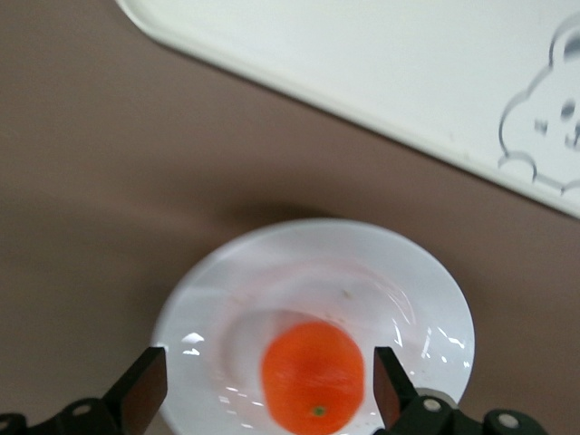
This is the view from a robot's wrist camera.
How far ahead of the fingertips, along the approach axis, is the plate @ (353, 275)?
8.3 centimeters

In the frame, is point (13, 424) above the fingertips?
no

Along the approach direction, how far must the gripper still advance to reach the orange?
6.3 centimeters

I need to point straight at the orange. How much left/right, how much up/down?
2.4 centimeters to the right and 3.9 centimeters down

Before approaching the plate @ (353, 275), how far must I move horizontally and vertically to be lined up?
5.3 centimeters to the right and 1.7 centimeters up

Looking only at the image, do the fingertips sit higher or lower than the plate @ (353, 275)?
lower

